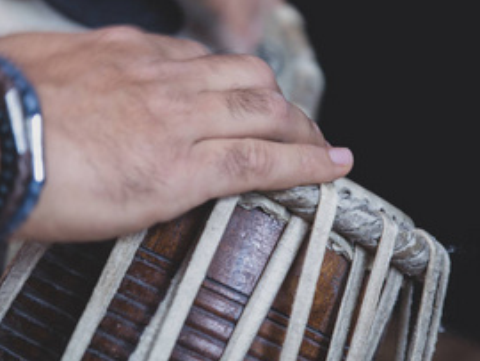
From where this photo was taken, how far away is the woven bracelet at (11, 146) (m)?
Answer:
0.376 m, roughly.
